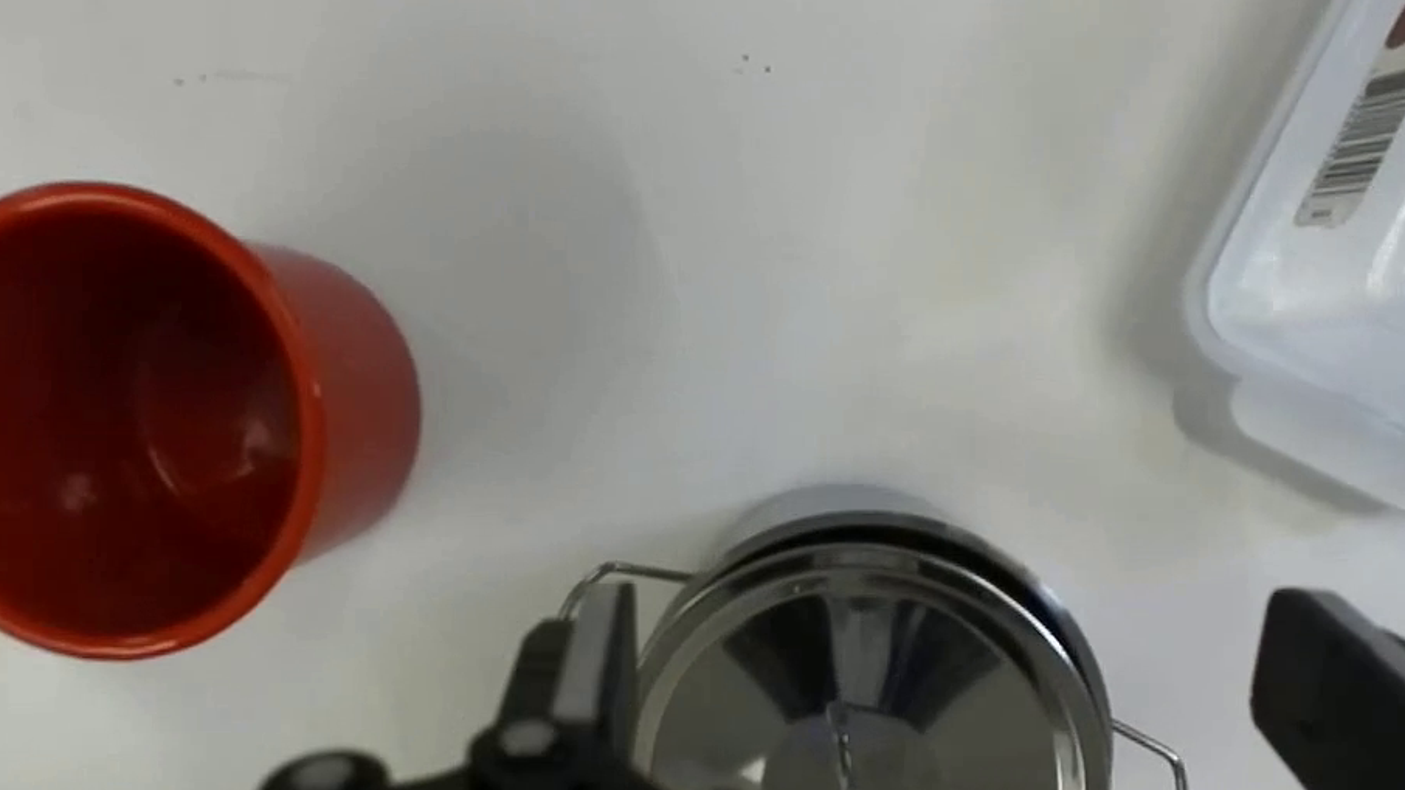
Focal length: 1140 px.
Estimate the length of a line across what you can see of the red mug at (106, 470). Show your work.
Real size: about 9.0 cm
Edge pixels: (27, 191), (159, 654)
Size in the image = sqrt((159 - 27)^2 + (654 - 191)^2) = 481 px
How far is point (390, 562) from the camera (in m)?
0.307
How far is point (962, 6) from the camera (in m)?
0.284
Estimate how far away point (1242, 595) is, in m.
0.287
